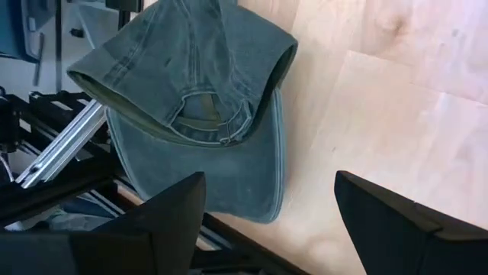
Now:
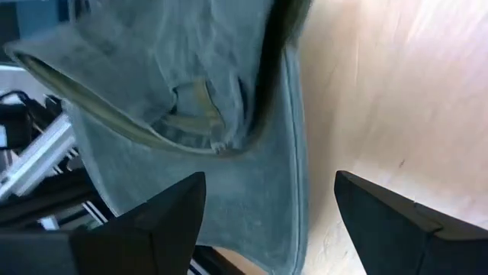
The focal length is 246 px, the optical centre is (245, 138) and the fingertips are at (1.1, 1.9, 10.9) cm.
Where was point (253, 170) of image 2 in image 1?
[247, 154]
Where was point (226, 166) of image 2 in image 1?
[226, 152]
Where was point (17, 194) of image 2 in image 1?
[43, 180]
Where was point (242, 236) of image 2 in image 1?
[235, 201]
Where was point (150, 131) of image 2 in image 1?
[171, 130]
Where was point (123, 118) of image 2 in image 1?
[150, 118]
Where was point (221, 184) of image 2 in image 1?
[221, 166]
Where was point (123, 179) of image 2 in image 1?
[145, 164]
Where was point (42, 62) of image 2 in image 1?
[89, 77]
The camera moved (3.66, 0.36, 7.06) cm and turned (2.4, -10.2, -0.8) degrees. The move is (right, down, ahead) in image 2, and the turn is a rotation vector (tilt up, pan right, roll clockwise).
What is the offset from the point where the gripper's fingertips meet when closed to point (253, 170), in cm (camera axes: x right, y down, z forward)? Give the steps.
In image 1: (247, 154)
Lens distortion: small
Without the rotation = (247, 154) rotated by (-2.4, 10.2, 0.8) degrees = (291, 165)
Parallax in x = 291 - 253 = 38 px
Pixels from centre = 291 - 245 = 46 px
Depth = (focal length * move right - pixels from centre * move ahead) / parallax = (246 * 3.66 - 46 * 7.06) / 38 = (900.36 - 324.76) / 38 = 575.6 / 38 = 15.1 cm
Right of the camera = (x - centre x) * depth / focal length = (253 - 245) * 15.1 / 246 = 0.5 cm
Down from the camera = (y - centre y) * depth / focal length = (170 - 138) * 15.1 / 246 = 2.0 cm
Offset = (right, down, depth) - fingertips = (0.5, 2.0, 15.1) - (1.1, 1.9, 10.9) = (-0.6, 0.1, 4.2) cm
Would the fingertips close on that exact spot? no
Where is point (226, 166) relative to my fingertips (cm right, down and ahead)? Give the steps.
In image 1: (226, 152)
Lens distortion: small
Without the rotation = (226, 152) rotated by (-2.4, 10.2, 0.8) degrees = (270, 162)
Parallax in x = 270 - 226 = 44 px
Pixels from centre = 270 - 245 = 25 px
Depth = (focal length * move right - pixels from centre * move ahead) / parallax = (246 * 3.66 - 25 * 7.06) / 44 = (900.36 - 176.5) / 44 = 723.86 / 44 = 16.5 cm
Right of the camera = (x - centre x) * depth / focal length = (226 - 245) * 16.5 / 246 = -1.3 cm
Down from the camera = (y - centre y) * depth / focal length = (166 - 138) * 16.5 / 246 = 1.9 cm
Offset = (right, down, depth) - fingertips = (-1.3, 1.9, 16.5) - (1.1, 1.9, 10.9) = (-2.4, 0.0, 5.6) cm
Would the fingertips close on that exact spot? no
